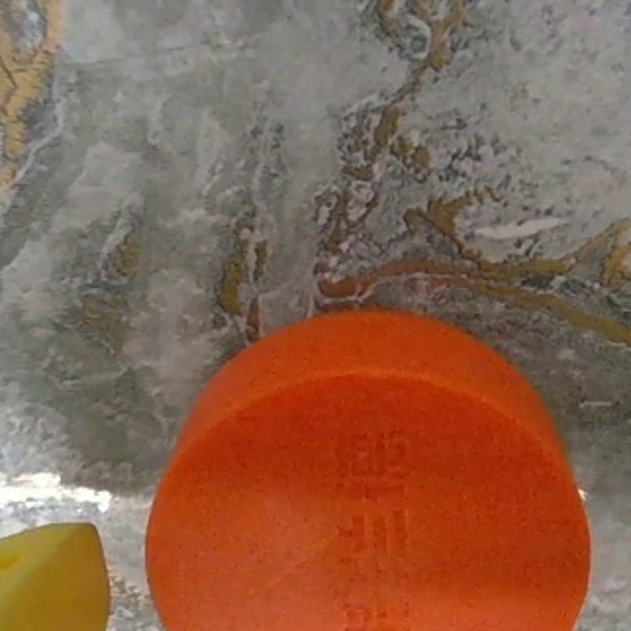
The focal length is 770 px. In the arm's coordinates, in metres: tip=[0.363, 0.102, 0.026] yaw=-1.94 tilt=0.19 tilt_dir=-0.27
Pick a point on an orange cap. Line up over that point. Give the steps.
Orange cap: pixel (371, 539)
Where the gripper would land: (375, 555)
Gap right in the picture ≈ 0.000 m
Gap up in the picture ≈ 0.008 m
Picture right, in the arm's axes = (cos(yaw), sin(yaw)) = (cos(-1.94), sin(-1.94)) = (-0.361, -0.933)
Picture up, in the arm's axes = (-sin(yaw), cos(yaw)) = (0.933, -0.361)
Move = gap right × picture right + gap up × picture up = 0.000 × (-0.361, -0.933) + 0.008 × (0.933, -0.361) = (0.007, -0.003) m
New position = tip + move = (0.363, 0.102) + (0.007, -0.003) = (0.370, 0.099) m
Distance to move = √(0.007² + (-0.003)²) = 0.008 m
Already lined up (within 0.02 m)? 0.008 < 0.02, so yes
